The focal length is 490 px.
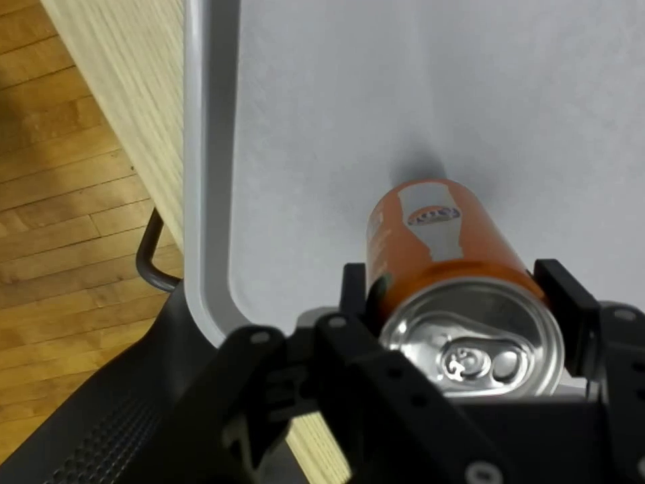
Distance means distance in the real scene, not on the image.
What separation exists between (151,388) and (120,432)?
0.082m

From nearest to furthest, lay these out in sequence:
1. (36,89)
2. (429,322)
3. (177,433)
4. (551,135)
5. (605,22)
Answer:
(177,433) < (429,322) < (605,22) < (551,135) < (36,89)

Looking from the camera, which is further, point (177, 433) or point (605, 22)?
point (605, 22)

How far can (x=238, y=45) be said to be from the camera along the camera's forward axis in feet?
0.768

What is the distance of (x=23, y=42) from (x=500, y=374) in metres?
1.162

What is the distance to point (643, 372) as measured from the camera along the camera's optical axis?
0.286 ft

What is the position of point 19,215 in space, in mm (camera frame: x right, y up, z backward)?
(-697, 62, -1192)

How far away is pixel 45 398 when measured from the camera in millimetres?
1457

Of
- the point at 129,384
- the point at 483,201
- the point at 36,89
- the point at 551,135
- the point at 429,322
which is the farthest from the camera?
the point at 36,89

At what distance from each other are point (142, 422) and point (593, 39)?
59.5cm

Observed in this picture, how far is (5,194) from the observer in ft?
3.847

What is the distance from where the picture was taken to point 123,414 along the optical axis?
1.775ft

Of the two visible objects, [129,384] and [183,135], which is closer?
[183,135]

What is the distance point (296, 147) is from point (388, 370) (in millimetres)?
177

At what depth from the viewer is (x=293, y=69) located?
0.236 m

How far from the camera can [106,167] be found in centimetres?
110.7

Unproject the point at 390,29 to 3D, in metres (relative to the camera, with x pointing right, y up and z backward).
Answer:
(0.031, 0.097, -0.221)

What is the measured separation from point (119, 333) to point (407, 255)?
130.4 centimetres

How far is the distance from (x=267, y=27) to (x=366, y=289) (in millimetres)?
143

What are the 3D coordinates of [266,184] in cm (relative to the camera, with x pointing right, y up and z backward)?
(-3.0, 3.1, -26.4)

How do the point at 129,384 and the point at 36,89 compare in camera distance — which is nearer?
the point at 129,384

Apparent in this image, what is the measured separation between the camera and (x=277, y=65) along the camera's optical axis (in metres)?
0.236

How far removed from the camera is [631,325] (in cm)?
11.3
